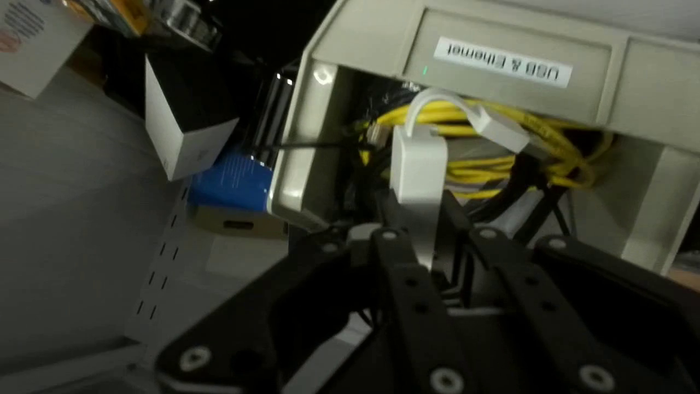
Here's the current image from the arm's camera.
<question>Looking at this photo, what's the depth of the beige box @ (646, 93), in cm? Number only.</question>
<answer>20.0</answer>
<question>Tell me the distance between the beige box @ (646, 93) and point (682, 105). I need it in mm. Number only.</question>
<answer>17</answer>
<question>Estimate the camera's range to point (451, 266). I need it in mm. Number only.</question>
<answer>135</answer>
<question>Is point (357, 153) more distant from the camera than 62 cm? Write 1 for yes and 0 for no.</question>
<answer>0</answer>
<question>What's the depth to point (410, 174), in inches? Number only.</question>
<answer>5.9</answer>
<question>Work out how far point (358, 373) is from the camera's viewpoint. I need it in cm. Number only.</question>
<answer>7.7</answer>
